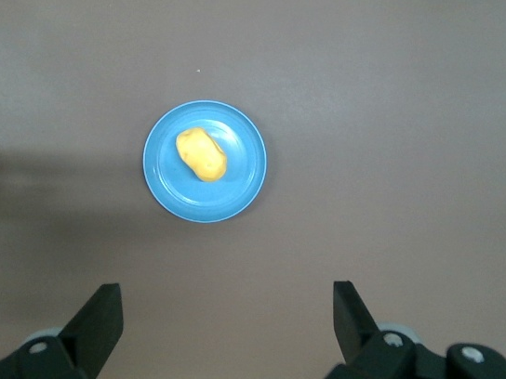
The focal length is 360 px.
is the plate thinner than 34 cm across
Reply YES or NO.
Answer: YES
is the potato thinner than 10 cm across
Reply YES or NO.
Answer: YES
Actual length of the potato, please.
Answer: 9.2 cm
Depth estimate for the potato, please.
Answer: 54.3 cm
